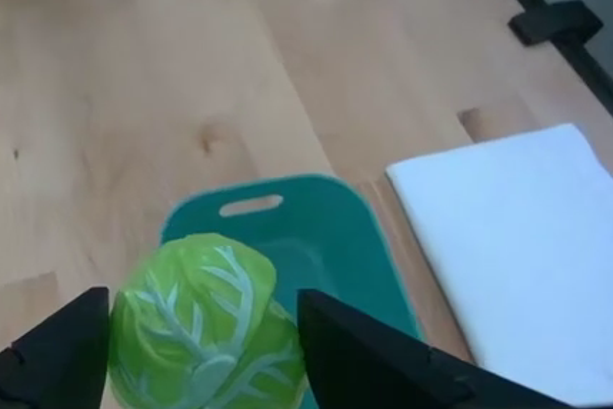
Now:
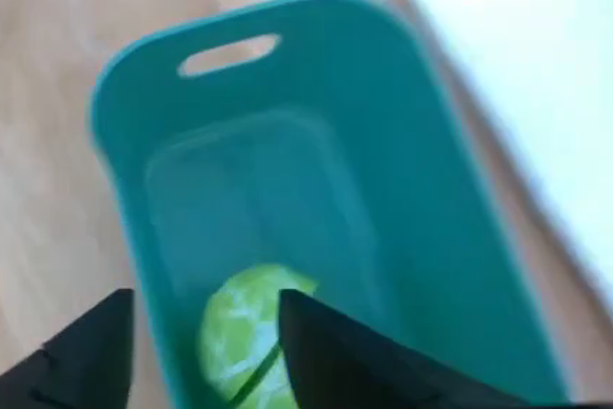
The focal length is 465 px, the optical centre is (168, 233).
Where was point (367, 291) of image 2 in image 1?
hidden
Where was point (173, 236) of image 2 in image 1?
hidden
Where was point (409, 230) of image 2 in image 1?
hidden
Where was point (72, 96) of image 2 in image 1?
[151, 231]
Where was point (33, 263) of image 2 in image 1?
hidden
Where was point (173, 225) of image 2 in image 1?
hidden
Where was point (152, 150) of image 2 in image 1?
hidden
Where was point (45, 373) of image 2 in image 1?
on the gripper
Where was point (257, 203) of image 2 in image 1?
hidden
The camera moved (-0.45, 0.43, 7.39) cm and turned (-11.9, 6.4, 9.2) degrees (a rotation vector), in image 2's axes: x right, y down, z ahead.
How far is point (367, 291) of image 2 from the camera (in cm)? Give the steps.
In image 1: hidden, so can't triangulate
Depth by eye ≈ 17.9 cm
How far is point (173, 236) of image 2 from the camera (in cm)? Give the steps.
In image 1: hidden, so can't triangulate
Depth by eye ≈ 18.6 cm
